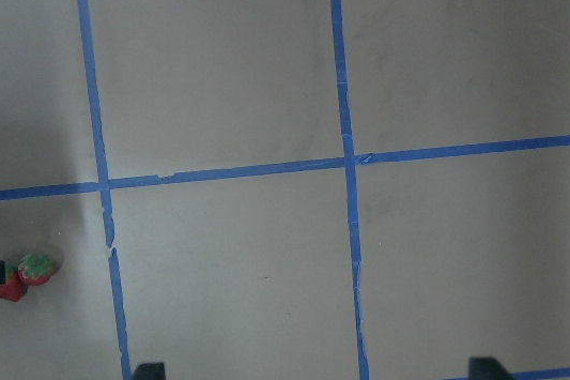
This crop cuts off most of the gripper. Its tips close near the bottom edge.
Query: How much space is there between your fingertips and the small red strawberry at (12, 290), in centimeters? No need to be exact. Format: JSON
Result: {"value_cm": 42}
